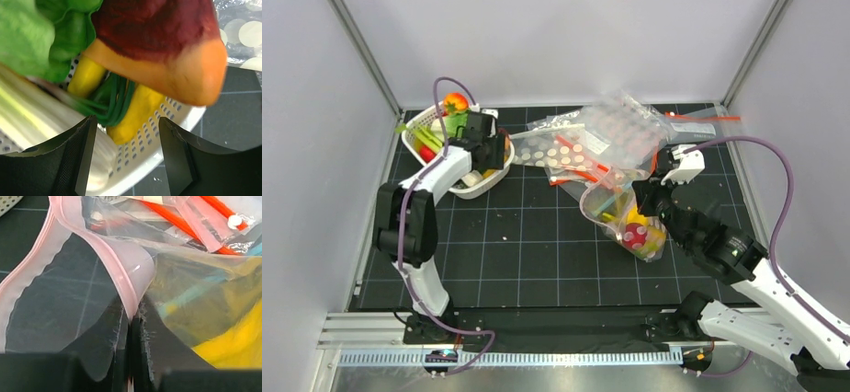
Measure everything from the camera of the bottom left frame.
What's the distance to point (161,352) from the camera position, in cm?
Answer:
9 cm
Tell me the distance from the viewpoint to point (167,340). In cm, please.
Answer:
10 cm
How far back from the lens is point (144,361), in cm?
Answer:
8 cm
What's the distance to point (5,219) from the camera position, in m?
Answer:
0.57 m
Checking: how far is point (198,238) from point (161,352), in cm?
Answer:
38 cm
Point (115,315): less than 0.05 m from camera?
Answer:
nope
